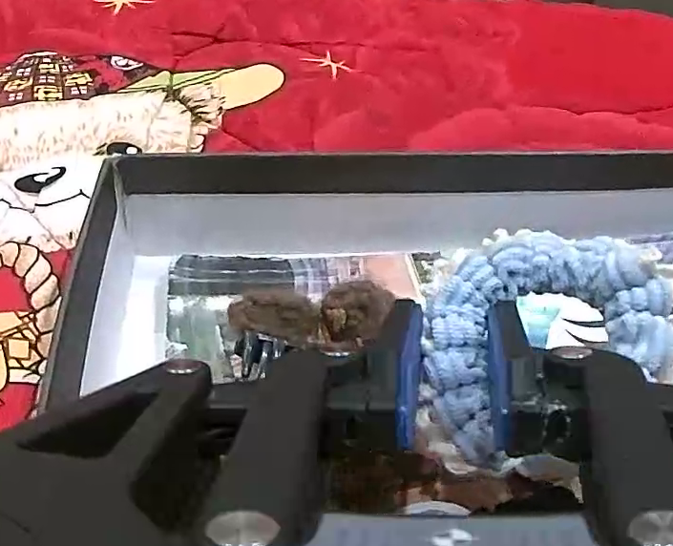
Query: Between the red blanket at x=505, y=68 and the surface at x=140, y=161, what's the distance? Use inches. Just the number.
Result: 8.0
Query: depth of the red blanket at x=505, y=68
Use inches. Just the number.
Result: 13.2
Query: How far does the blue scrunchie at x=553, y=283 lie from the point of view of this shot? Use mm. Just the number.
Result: 158
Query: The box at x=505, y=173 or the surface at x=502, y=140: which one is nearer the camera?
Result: box at x=505, y=173
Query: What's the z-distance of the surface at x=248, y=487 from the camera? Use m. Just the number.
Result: 0.072
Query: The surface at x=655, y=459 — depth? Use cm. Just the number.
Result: 7.4
